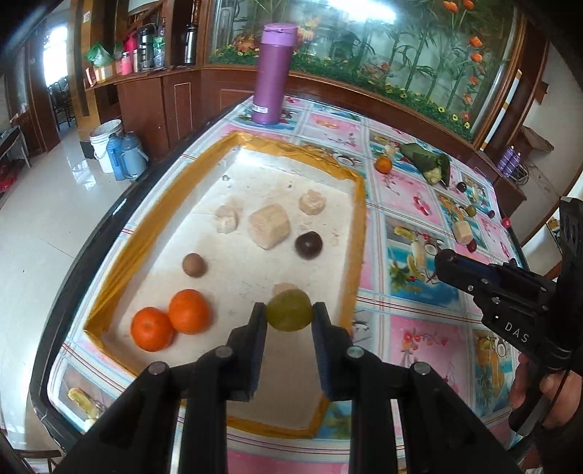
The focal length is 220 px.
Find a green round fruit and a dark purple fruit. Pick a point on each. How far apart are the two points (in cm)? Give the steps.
Green round fruit: at (289, 310), depth ≈ 10.9 cm
Dark purple fruit: at (308, 245), depth ≈ 21.3 cm
Gap across the image ≈ 4.0 cm
Depth gap = 21.3 − 10.9 = 10.4 cm
Straight-line distance = √(gap across the image² + depth gap²) = √(4.0² + 10.4²) = 11.1 cm
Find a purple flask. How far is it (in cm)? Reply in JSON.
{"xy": [271, 72], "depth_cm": 31.1}
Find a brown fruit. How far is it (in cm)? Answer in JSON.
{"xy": [194, 265], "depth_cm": 17.9}
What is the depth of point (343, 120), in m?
0.455
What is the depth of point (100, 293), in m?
0.124
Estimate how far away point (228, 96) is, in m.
1.066
